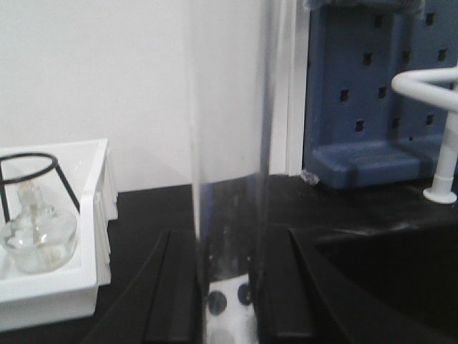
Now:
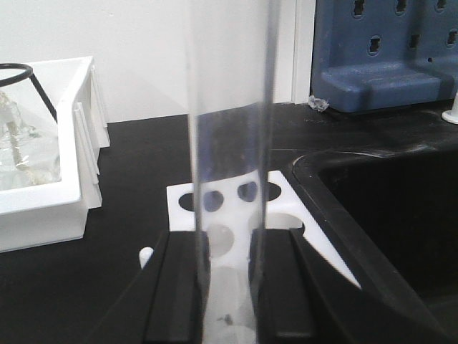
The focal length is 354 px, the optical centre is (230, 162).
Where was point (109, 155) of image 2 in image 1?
[117, 227]
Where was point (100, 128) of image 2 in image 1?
[111, 204]
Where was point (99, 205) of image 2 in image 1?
[109, 281]
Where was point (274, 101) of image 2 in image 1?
[270, 173]
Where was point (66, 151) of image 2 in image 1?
[86, 239]
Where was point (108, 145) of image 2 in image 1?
[116, 217]
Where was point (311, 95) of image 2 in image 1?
[303, 169]
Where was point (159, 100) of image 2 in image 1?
[164, 172]
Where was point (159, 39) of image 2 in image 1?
[166, 120]
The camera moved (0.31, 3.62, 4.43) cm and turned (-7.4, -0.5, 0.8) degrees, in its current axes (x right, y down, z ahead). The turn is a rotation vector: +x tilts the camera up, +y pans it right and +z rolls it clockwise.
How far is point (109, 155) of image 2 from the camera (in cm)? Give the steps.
Same point in image 1: (117, 227)
Lens distortion: small
With the camera's turn undone = (117, 227) rotated by (7.4, 0.5, -0.8) degrees = (123, 182)
Shift in y = 182 - 155 = 27 px
Pixels from centre = 182 - 162 = 20 px
Depth = (focal length * move down - pixels from centre * move ahead) / shift = (354 * 3.62 - 20 * 4.43) / 27 = (1281.48 - 88.6) / 27 = 1192.88 / 27 = 44.2 cm
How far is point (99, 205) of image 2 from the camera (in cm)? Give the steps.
Same point in image 1: (109, 281)
Lens distortion: small
With the camera's turn undone = (109, 281) rotated by (7.4, 0.5, -0.8) degrees = (118, 233)
Shift in y = 233 - 205 = 28 px
Pixels from centre = 233 - 162 = 71 px
Depth = (focal length * move down - pixels from centre * move ahead) / shift = (354 * 3.62 - 71 * 4.43) / 28 = (1281.48 - 314.53) / 28 = 966.95 / 28 = 34.5 cm
